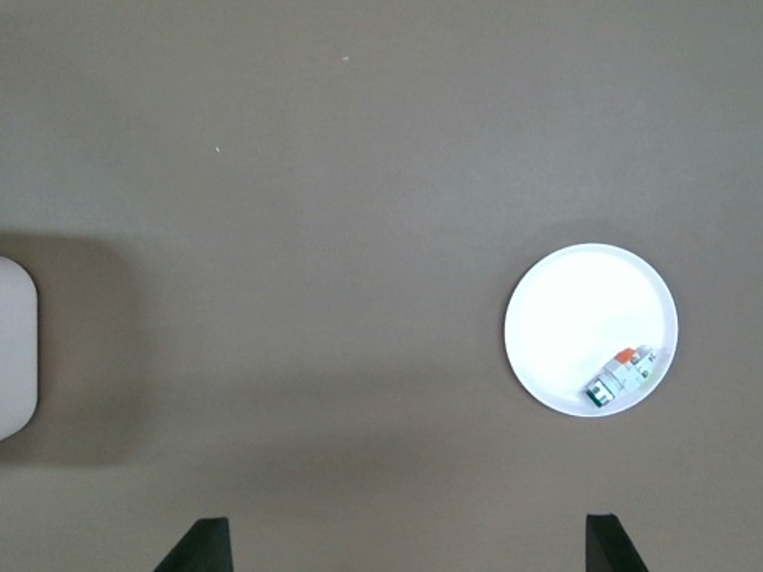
Prompt: What's the depth of the white plate in this frame? Tell me briefly.
Response: It's about 64.8 cm away.

Prompt: Please work out how wide the white plate is. Tell me briefly.
Response: Approximately 18.5 cm.

